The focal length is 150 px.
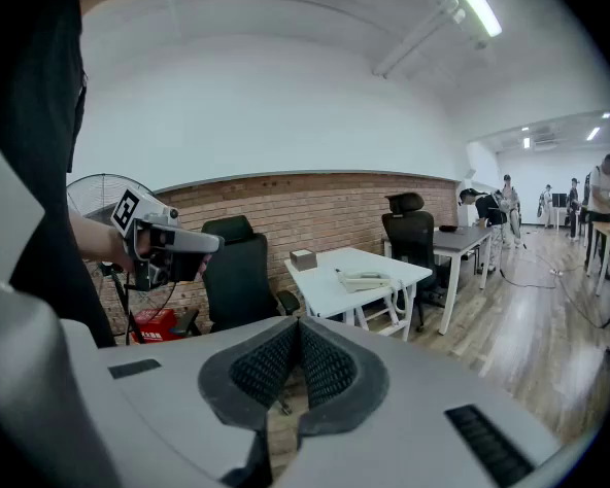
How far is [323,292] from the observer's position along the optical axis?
64.9cm

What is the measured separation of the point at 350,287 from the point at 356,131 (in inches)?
56.10

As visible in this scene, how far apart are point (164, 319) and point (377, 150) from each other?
2.385 metres

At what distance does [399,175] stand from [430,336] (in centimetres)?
171.2

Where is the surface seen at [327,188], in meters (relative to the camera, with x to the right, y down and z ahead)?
(0.202, -0.496, 1.357)

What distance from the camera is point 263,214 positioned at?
1.210 meters

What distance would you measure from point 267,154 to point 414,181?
1851 mm

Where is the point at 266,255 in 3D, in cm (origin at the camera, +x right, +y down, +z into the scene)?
(-28.3, 8.7, 112.1)

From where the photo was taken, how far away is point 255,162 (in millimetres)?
1022

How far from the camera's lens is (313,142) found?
3.736 feet

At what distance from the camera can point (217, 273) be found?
0.982m

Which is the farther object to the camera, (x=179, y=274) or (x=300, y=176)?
(x=300, y=176)

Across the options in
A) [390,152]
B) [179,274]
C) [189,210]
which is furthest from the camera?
[390,152]

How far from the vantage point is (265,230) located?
1227 millimetres

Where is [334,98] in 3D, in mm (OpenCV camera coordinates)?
(294, -1383, 1151)

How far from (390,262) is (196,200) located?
144.5 centimetres

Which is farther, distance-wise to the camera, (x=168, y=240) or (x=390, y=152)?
(x=390, y=152)

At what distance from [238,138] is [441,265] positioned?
1.958 metres

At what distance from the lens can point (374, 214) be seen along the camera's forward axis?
155.1 cm

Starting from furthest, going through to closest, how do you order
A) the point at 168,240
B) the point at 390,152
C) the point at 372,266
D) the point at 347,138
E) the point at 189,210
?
the point at 390,152, the point at 347,138, the point at 189,210, the point at 372,266, the point at 168,240

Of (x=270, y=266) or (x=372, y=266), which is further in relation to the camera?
(x=270, y=266)

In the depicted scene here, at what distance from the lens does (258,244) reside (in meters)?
1.087

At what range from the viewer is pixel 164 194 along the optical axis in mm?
948
